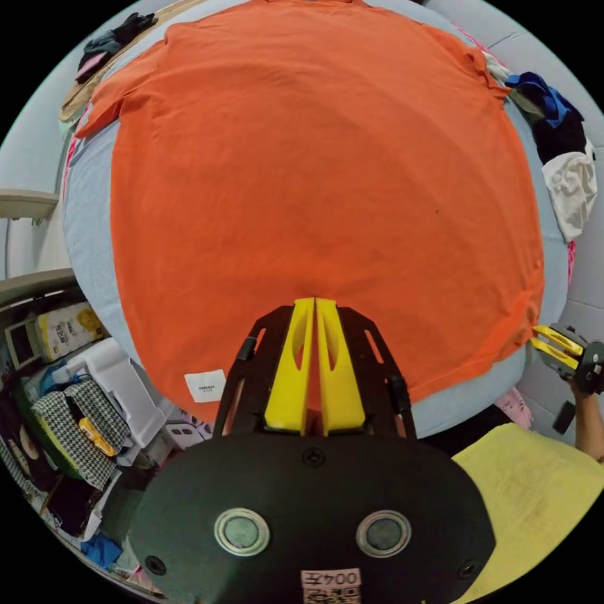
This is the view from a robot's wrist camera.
Find the depth of the spot at <465, 194>. -> 8.3 inches
How far does the spot at <418, 410> lie from the point of view of this shot? -> 11.7 inches
Along the viewing direction, how far away is the spot at <466, 194>? -> 8.3 inches
From this vantage point, how far off is the spot at <291, 205>? -> 8.8 inches
What's the camera's distance to the spot at <194, 289>? -> 9.5 inches
the depth at the spot at <215, 143>? -> 8.1 inches
Let me know the depth of the spot at <214, 230>. -> 9.0 inches
